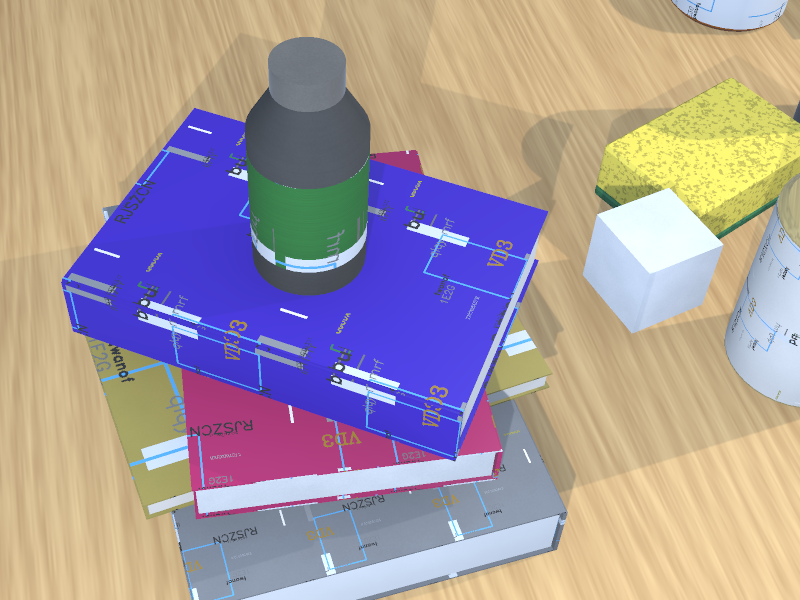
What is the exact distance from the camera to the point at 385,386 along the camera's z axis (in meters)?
0.50

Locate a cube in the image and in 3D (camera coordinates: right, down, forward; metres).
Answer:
[651,259], at (0.131, -0.021, 0.631)

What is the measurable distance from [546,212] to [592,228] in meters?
0.15

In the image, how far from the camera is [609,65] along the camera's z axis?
2.676ft

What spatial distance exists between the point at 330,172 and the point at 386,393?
9.4 cm

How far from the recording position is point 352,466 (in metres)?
0.51

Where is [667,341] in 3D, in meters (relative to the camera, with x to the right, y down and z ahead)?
(0.145, 0.023, 0.658)

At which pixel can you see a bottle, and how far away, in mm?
(308, 171), 474 mm

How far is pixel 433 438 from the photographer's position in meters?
0.51

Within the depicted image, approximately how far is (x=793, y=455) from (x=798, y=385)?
1.40 inches

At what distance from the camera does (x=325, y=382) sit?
510 mm

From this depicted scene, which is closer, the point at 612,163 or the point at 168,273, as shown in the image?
the point at 168,273

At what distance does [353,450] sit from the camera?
518 millimetres

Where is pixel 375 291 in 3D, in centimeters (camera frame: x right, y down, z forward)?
(-1.1, -0.4, 53.2)

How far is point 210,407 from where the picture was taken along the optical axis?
0.53 metres

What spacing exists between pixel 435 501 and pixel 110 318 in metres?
0.17

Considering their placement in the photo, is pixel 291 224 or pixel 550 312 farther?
pixel 550 312

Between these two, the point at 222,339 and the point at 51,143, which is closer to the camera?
the point at 222,339

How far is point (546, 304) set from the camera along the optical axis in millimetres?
671
